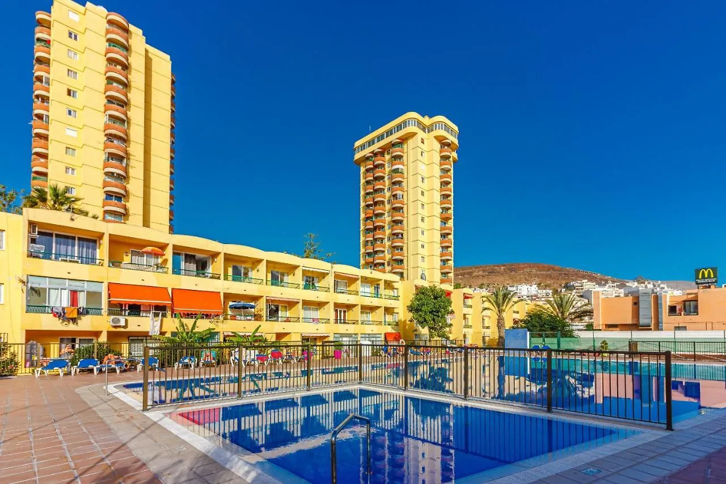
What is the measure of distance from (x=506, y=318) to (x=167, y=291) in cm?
4625

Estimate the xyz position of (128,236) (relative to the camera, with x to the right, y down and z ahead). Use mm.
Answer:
(-15829, -383, 28578)

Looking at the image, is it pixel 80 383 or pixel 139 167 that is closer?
pixel 80 383

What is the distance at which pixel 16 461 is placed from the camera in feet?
20.2

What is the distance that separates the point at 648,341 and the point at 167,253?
34393 mm

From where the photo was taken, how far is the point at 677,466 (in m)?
5.84

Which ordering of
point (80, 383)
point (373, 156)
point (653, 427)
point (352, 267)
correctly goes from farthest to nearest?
point (373, 156) → point (352, 267) → point (80, 383) → point (653, 427)

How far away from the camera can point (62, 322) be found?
79.3 ft

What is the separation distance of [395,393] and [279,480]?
844 cm

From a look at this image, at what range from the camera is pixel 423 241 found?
215 ft

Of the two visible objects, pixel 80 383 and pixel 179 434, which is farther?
pixel 80 383

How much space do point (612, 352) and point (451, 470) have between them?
4.35 metres

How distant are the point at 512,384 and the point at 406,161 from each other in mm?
54713

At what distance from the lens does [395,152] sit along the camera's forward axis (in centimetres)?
6875

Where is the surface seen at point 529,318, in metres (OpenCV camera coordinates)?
(19.68, 8.99, 50.06)

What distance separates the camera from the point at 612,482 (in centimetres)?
529

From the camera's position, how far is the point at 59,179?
42062 mm

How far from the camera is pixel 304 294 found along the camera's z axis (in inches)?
1540

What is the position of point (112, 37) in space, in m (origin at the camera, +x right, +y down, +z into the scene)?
(-26.80, -21.81, 45.22)

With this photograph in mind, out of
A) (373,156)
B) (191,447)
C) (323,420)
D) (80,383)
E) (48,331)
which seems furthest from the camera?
(373,156)

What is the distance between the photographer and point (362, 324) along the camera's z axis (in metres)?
44.5

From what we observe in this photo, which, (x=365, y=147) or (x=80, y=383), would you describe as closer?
(x=80, y=383)

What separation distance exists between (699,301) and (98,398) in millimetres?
56879
